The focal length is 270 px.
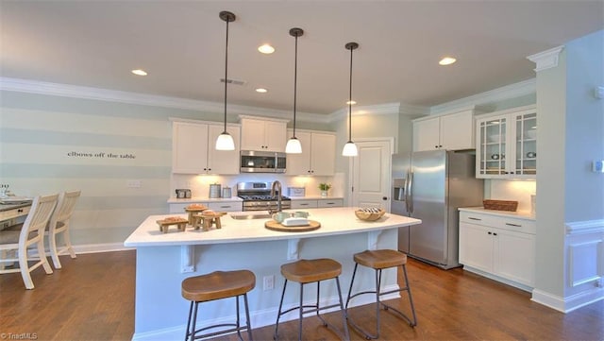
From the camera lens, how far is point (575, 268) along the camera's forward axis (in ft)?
8.90

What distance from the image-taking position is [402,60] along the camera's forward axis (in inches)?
119

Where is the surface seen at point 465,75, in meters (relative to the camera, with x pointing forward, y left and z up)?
(3.41, -2.04, 1.19)

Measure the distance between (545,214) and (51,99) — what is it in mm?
6549

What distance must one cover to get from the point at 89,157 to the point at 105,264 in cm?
171

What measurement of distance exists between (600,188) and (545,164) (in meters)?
0.73

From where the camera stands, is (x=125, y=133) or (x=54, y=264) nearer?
(x=54, y=264)

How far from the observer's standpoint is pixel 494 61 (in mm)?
3000

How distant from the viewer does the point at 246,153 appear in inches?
192

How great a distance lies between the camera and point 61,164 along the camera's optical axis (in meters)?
4.14

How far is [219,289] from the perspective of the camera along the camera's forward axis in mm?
1726

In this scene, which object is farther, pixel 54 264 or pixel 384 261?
pixel 54 264

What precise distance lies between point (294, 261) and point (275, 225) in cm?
44

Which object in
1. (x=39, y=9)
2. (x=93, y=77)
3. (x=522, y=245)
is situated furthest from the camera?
(x=93, y=77)

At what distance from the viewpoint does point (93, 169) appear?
429 centimetres

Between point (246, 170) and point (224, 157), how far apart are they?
0.45 meters

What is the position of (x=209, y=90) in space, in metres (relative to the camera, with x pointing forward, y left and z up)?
(4.16, 1.40, 1.22)

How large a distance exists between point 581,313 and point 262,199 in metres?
4.06

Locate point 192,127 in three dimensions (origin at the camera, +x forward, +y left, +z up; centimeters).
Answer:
(457, 182, 71)

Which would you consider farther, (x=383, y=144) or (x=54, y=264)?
(x=383, y=144)

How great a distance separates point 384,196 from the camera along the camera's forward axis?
15.7 feet

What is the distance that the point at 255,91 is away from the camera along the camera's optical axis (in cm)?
416

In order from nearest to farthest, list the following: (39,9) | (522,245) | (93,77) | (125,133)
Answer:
(39,9) → (522,245) → (93,77) → (125,133)
